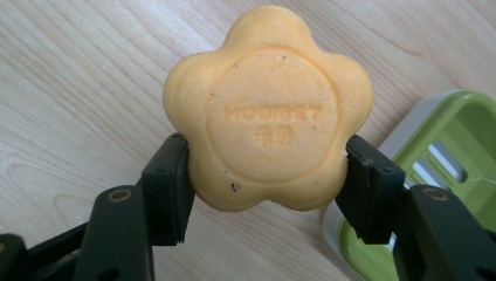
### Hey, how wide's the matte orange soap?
5.9 centimeters

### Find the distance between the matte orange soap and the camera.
6.8 centimeters

